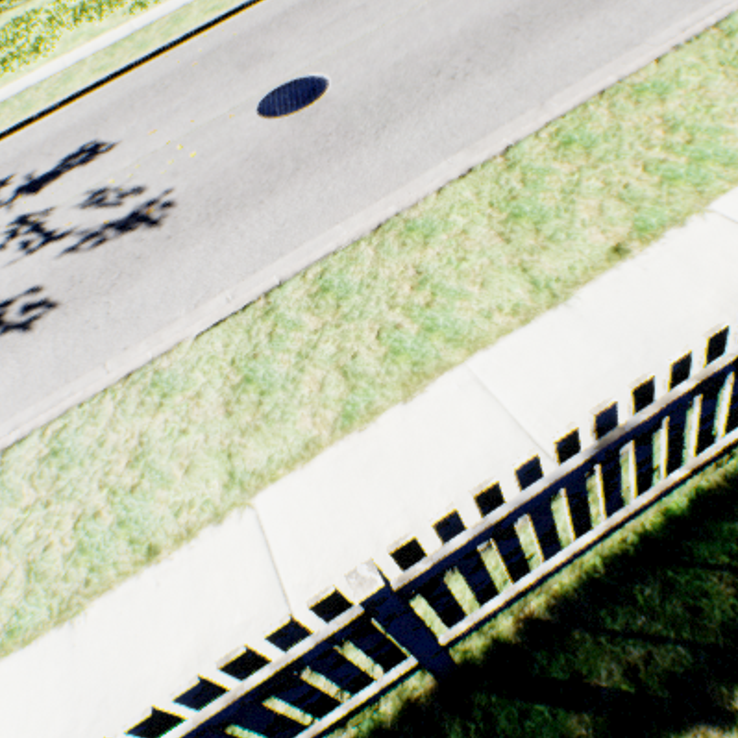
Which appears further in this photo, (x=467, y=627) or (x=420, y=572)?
(x=467, y=627)

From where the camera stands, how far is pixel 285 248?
19.8 ft

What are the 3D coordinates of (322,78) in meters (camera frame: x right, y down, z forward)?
(-0.68, -4.27, 8.30)

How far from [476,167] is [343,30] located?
525cm

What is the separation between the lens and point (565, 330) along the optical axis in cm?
417

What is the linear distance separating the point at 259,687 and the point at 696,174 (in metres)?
4.70

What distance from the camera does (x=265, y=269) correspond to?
5947 millimetres

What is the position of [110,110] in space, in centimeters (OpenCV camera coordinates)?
(-472, -474, 1041)

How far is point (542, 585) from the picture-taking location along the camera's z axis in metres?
3.33

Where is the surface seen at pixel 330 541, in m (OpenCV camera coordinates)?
(-0.24, 1.05, 3.81)

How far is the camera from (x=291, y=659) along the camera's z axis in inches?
96.0

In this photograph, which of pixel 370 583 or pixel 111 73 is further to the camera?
pixel 111 73

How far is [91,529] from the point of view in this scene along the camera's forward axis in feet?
14.7

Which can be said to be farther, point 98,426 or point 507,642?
point 98,426

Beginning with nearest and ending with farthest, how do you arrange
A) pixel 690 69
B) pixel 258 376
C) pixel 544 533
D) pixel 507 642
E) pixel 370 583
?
1. pixel 370 583
2. pixel 544 533
3. pixel 507 642
4. pixel 258 376
5. pixel 690 69

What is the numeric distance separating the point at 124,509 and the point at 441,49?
6840 millimetres

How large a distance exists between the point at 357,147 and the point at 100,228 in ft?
11.7

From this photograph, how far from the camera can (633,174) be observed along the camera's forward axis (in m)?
4.87

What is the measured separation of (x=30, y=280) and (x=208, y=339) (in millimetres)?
3522

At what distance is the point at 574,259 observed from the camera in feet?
14.8

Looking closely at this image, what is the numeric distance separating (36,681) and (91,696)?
46 cm

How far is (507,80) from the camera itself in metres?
6.65

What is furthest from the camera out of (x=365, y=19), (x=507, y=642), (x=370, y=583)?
(x=365, y=19)
